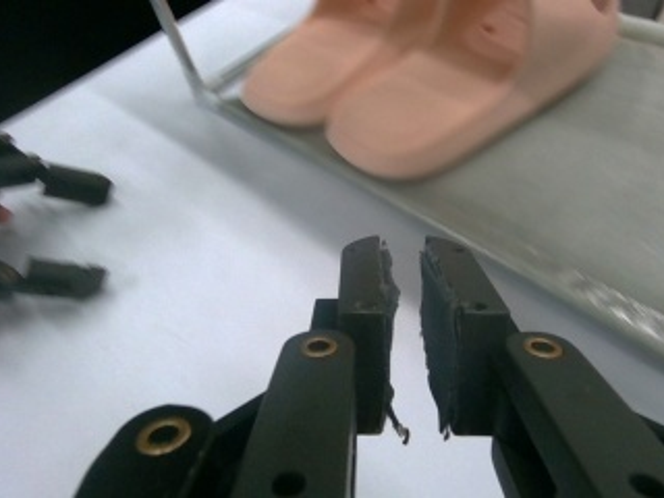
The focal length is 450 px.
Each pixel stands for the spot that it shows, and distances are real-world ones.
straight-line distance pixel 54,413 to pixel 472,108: 29 cm
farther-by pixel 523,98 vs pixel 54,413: 4 cm
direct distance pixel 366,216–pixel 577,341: 14 cm
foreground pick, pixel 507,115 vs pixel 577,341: pixel 577,341
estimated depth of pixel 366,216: 28 cm
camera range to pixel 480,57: 31 cm
